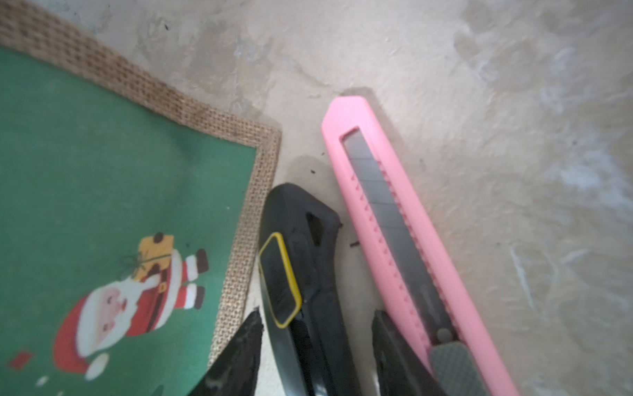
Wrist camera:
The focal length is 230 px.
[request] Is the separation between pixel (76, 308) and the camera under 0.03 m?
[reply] no
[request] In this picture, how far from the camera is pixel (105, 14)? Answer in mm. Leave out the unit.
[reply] 208
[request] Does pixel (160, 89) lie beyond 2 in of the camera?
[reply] yes
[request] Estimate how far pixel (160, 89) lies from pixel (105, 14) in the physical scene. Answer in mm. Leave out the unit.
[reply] 201
